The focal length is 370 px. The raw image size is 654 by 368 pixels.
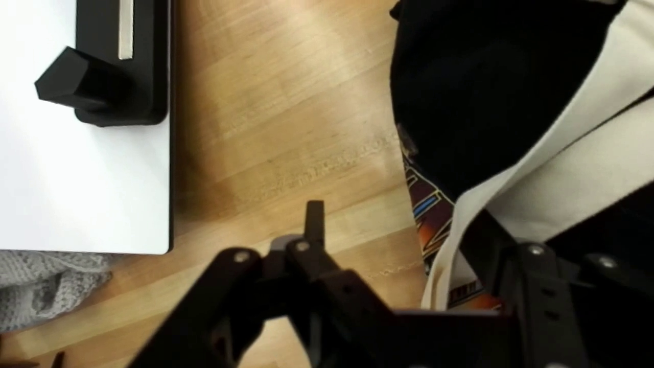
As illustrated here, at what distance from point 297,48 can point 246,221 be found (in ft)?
0.425

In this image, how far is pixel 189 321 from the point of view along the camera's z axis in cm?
9.0

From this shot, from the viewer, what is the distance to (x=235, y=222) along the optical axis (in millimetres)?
284

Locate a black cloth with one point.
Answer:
(475, 87)

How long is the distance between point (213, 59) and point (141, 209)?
0.384 feet

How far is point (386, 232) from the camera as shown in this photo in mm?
255

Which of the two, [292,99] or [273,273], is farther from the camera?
[292,99]

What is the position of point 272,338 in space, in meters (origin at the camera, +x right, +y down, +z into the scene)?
(-0.043, 0.120, 0.291)

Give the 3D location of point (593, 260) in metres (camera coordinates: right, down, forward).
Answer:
(0.083, 0.024, 0.117)

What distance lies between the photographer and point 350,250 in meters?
0.263

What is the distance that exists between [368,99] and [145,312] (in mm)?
255

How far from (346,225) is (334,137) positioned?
0.203 ft

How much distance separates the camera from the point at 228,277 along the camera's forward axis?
10.6cm

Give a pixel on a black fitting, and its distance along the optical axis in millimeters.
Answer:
(145,82), 238 millimeters

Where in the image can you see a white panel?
(87, 199)

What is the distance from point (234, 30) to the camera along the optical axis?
10.35 inches

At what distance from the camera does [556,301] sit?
0.302 feet

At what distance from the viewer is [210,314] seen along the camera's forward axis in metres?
0.091

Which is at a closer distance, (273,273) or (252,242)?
(273,273)

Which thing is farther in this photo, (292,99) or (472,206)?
(292,99)

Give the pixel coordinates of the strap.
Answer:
[564,128]
